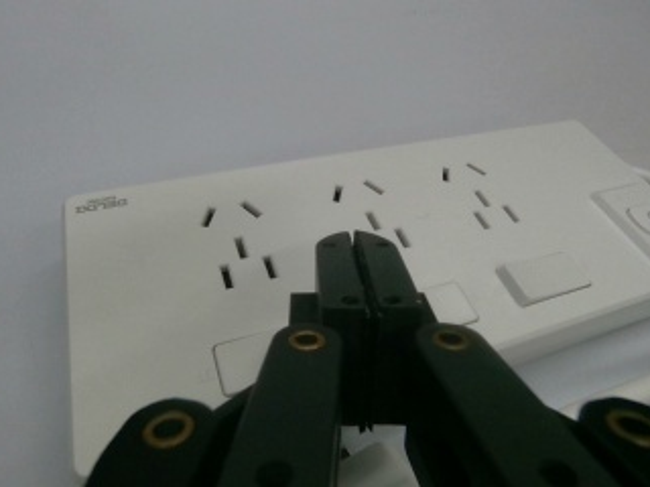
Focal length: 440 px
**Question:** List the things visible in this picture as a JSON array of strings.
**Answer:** ["white power strip", "black gripper", "pale surface"]

**Question:** Which one's further back, the spot at x=397, y=350 or the power strip at x=443, y=242? Answer in JSON.
**Answer:** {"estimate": "power strip at x=443, y=242"}

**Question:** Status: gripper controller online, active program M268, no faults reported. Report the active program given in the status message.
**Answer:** The active program is M268.

**Question:** Which sits closer to the camera, the spot at x=474, y=92 or the spot at x=23, y=321, in this frame? Answer in JSON.
**Answer:** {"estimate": "spot at x=23, y=321"}

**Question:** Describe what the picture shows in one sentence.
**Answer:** A black gripper is held in front of a white power strip with several sockets and switches, set against a pale surface.

**Question:** 0.1 meters — is the spot at x=196, y=114 closer than that to the camera? Answer in JSON.
**Answer:** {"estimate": false}

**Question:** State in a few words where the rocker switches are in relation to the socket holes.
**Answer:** Next to the socket holes

